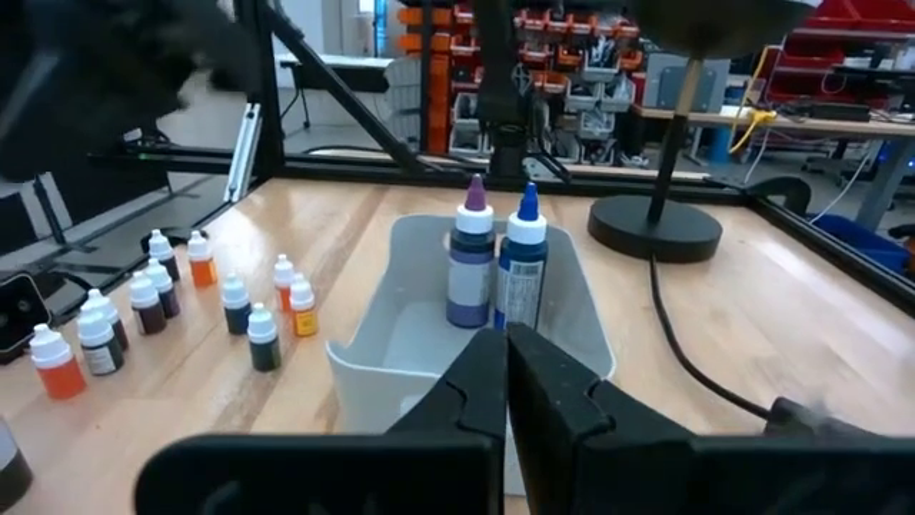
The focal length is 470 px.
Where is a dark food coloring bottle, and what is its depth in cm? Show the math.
Location: (262, 328)
Edge pixels: (258, 303), (268, 371)
Apparent size = √((268 − 258)² + (371 − 303)²) = 69 px
True size ≈ 4.8 cm
Distance = focal length × true size ÷ apparent size = 470 × 4.8 ÷ 69 = 32.7 cm
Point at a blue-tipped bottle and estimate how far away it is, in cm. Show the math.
Location: (522, 251)
Edge pixels: (499, 254), (546, 258)
Apparent size = √((546 − 499)² + (258 − 254)²) = 47 px
True size ≈ 3.3 cm
Distance = focal length × true size ÷ apparent size = 470 × 3.3 ÷ 47 = 33.0 cm
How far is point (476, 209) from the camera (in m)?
0.332
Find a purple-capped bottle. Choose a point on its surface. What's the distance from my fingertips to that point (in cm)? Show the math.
Where the fingertips would meet: at (505, 339), depth ≈ 10.9 cm
Purple-capped bottle: at (472, 245), depth ≈ 33.3 cm
Ahead = object depth − fingertip depth = 33.3 − 10.9 = 22.4 cm
Right of the fingertips ≈ -0.2 cm
Down from the fingertips ≈ -2.9 cm
Distance = √(ahead² + right² + down²) = √(22.4² + (-0.2)² + (-2.9)²) = 22.6 cm
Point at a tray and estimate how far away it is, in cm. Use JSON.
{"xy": [405, 348], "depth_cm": 34.3}
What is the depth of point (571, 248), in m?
0.343
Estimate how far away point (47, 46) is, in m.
0.177
